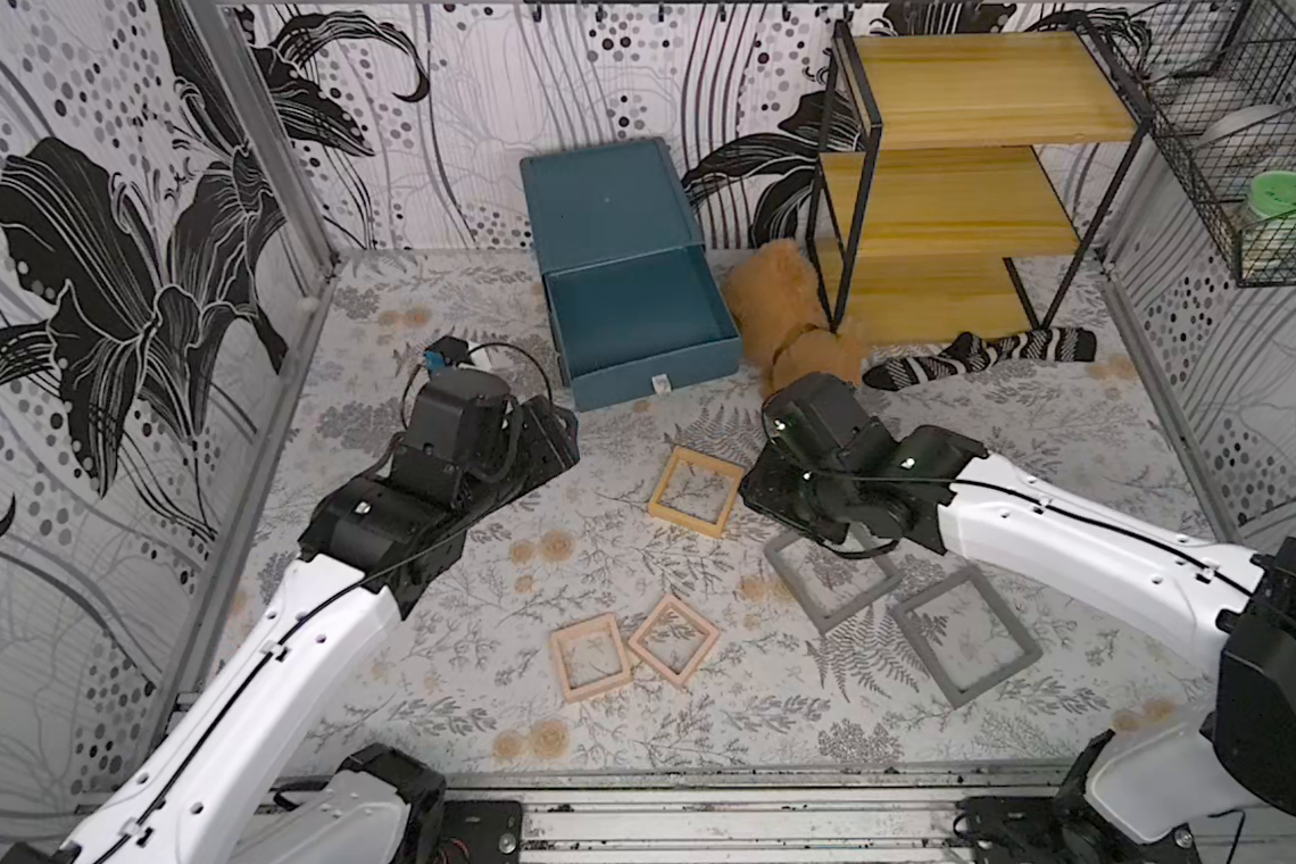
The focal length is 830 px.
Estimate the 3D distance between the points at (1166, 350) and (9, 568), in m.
1.338
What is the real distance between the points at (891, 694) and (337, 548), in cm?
58.8
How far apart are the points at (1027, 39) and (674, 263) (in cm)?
51.2
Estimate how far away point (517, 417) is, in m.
0.679
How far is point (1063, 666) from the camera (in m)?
0.856
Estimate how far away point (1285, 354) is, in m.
0.934
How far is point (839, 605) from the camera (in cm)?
89.7
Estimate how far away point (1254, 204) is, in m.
0.816
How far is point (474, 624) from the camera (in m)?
0.893
